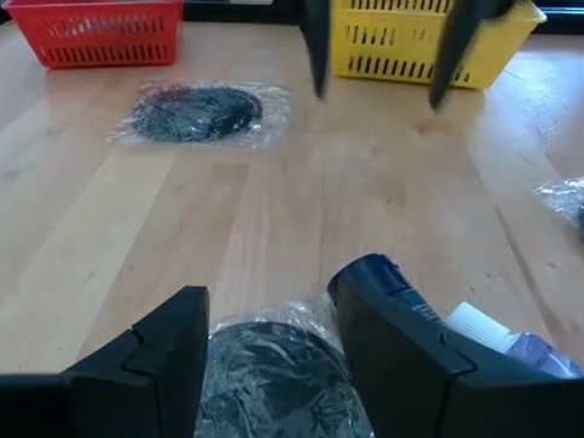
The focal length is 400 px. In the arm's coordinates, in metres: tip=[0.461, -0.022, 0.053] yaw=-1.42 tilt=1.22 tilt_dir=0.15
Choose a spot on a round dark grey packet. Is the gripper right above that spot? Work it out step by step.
Round dark grey packet: at (267, 364)
Going straight down, the gripper lands at: (262, 384)
Offset right in the picture ≈ 0.002 m
Offset up in the picture ≈ 0.008 m
Picture right, in the arm's axes = (cos(yaw), sin(yaw)) = (cos(-1.42), sin(-1.42)) = (0.150, -0.989)
Picture up, in the arm's axes = (-sin(yaw), cos(yaw)) = (0.989, 0.150)
Move = offset right × picture right + offset up × picture up = 0.002 × (0.150, -0.989) + 0.008 × (0.989, 0.150) = (0.008, -0.001) m
Goal = tip + move = (0.461, -0.022) + (0.008, -0.001) = (0.469, -0.023) m
Length of the move = √(0.008² + (-0.001)²) = 0.008 m
Lined up (within 0.02 m)? 0.008 < 0.02, so yes
